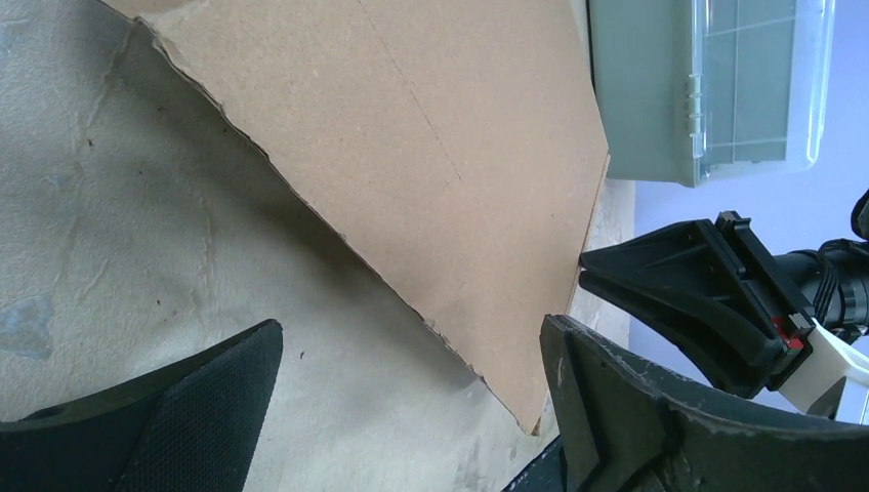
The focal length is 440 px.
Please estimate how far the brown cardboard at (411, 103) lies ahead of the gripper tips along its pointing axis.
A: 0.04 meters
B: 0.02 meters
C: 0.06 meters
C
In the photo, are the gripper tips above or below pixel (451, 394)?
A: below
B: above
B
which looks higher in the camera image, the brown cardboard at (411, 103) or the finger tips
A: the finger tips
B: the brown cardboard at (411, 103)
B
